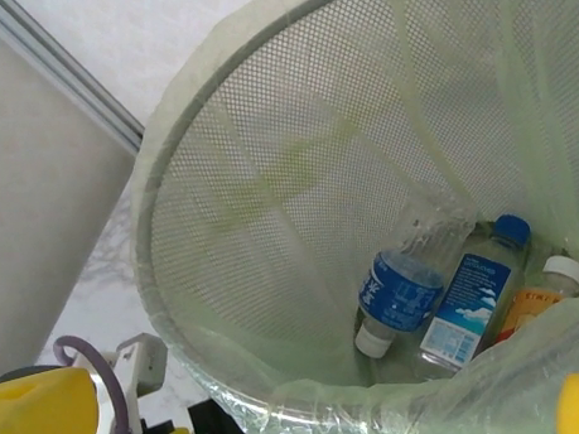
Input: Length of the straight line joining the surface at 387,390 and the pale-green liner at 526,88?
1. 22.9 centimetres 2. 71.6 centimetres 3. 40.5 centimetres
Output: 1.
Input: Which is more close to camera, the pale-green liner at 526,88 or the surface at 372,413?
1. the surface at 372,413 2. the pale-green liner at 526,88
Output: 1.
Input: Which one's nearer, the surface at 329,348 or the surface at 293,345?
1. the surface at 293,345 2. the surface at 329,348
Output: 1.
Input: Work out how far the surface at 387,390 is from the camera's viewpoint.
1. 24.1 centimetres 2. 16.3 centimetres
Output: 2.
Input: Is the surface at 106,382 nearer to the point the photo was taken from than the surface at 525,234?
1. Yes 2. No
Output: 1.
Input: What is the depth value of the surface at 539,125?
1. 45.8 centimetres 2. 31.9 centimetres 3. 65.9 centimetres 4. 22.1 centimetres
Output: 2.
